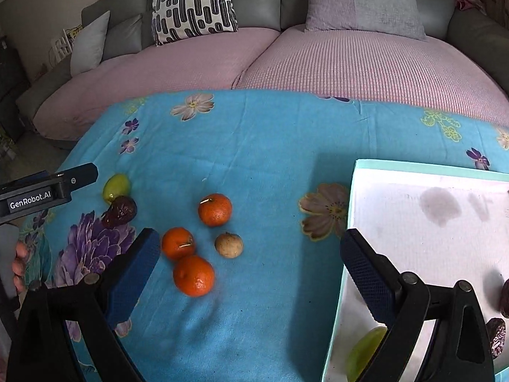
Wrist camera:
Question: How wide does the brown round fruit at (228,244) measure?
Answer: 2.7 centimeters.

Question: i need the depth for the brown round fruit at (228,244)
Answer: 19.9 centimeters.

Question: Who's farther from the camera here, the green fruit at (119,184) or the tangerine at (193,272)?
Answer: The green fruit.

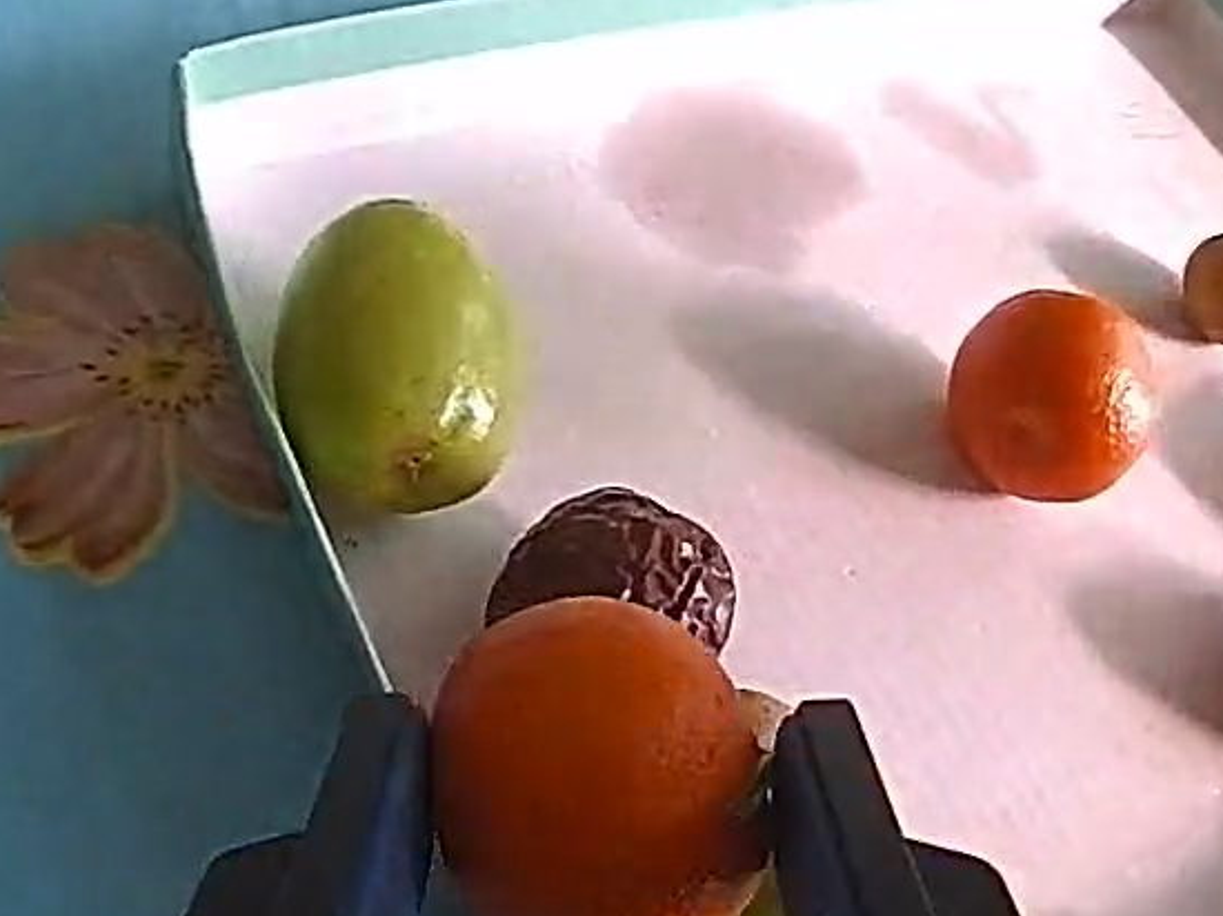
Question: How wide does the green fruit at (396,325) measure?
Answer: 3.7 centimeters.

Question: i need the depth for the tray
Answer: 28.2 centimeters.

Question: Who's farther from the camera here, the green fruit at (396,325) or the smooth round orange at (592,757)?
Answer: The green fruit.

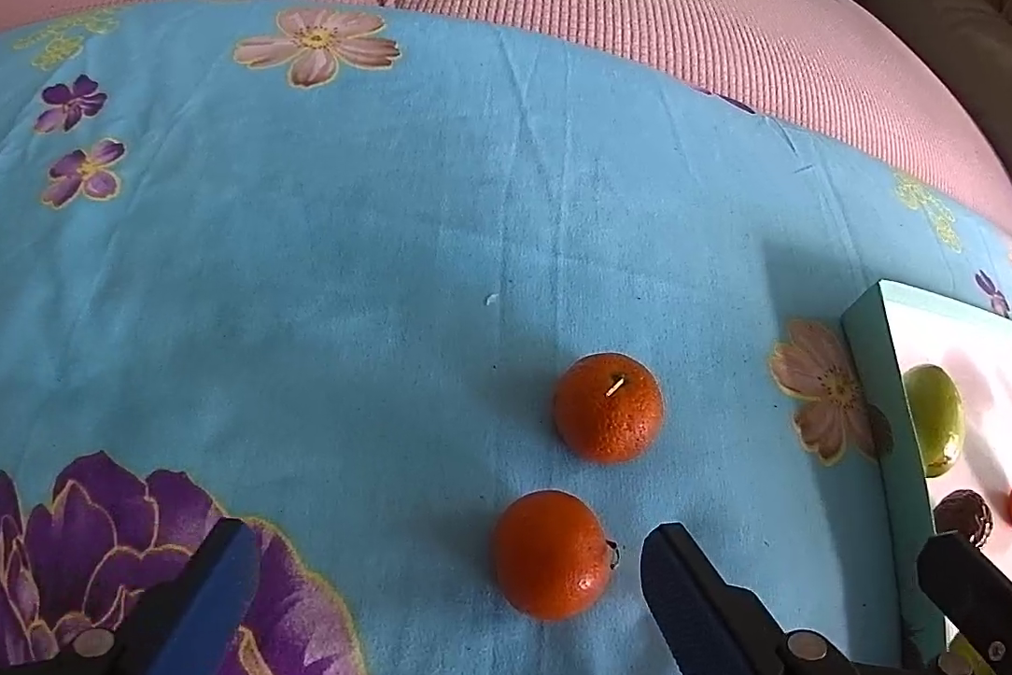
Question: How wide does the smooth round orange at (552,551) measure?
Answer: 3.1 centimeters.

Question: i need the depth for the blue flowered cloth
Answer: 19.2 centimeters.

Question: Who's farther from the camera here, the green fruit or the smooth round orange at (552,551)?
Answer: The green fruit.

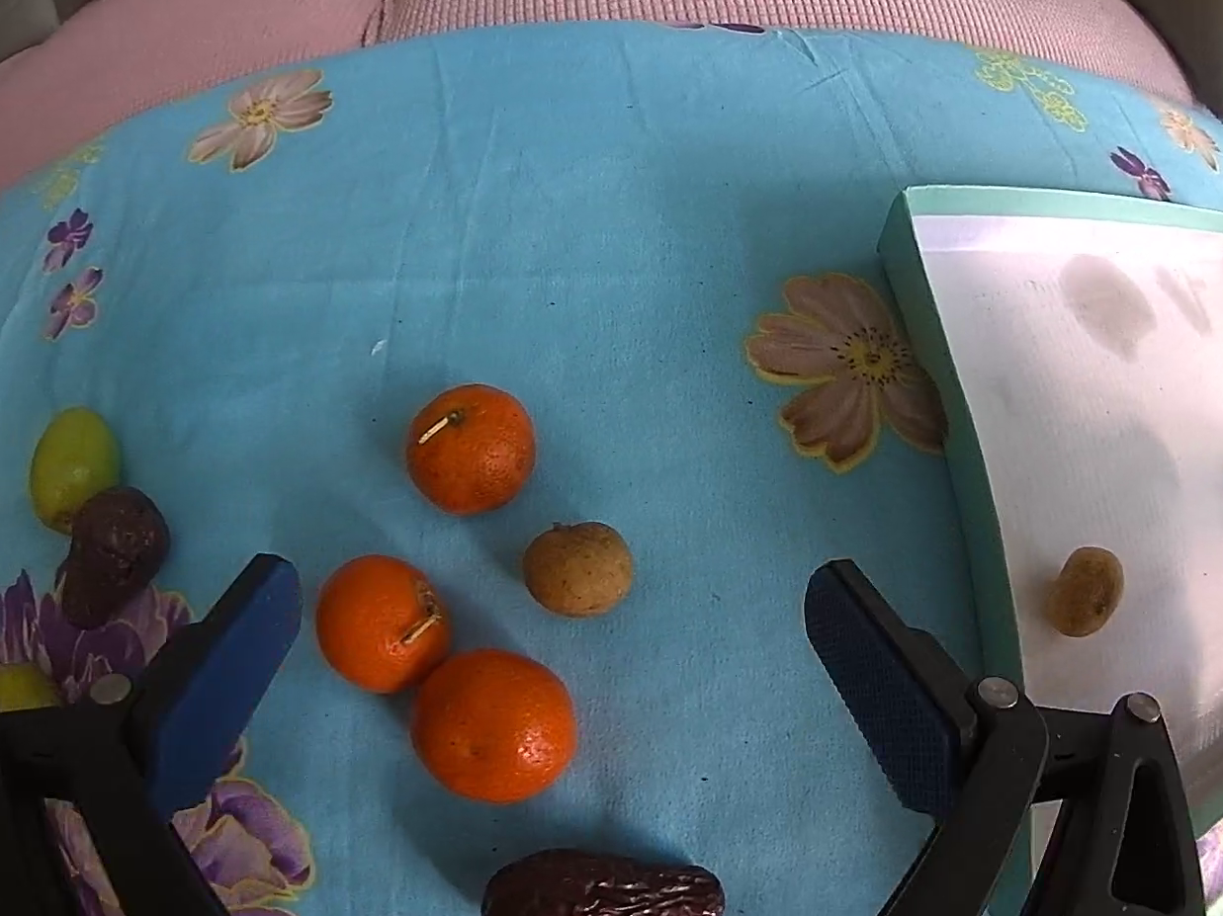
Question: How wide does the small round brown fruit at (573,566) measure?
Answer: 2.7 centimeters.

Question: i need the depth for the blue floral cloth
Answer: 21.3 centimeters.

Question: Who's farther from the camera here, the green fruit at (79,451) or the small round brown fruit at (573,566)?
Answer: The green fruit.

